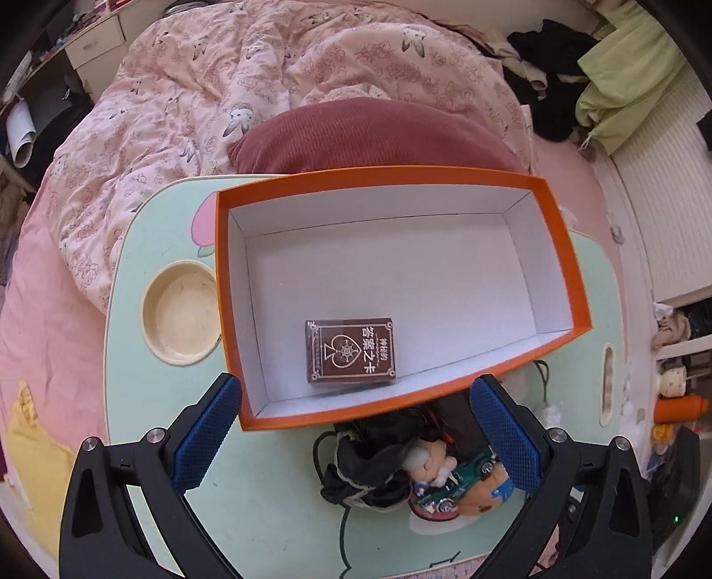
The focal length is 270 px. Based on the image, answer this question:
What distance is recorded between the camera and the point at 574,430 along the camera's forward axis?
22.5cm

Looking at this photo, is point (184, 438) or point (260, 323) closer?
point (184, 438)

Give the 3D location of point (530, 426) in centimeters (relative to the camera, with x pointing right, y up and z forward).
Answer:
(5.6, -4.0, 6.8)

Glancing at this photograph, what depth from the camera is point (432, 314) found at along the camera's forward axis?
203mm

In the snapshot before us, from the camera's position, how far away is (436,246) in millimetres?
214

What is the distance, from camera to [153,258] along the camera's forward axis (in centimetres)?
18.5

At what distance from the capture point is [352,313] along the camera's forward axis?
0.193m

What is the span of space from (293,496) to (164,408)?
0.396 feet

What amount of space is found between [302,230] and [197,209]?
0.104 meters

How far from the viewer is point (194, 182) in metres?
0.208

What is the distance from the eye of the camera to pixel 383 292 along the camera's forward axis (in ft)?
0.655

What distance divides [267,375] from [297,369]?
22 mm

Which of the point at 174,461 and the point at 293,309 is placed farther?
the point at 293,309

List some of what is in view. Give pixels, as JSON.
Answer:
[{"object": "orange box", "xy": [232, 311]}, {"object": "brown card deck", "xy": [349, 350]}]

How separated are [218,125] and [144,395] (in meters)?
0.365

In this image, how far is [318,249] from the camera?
0.648 feet

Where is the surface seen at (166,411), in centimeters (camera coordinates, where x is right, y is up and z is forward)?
(-15.0, -8.7, 16.1)

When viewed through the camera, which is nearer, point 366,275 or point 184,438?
point 184,438
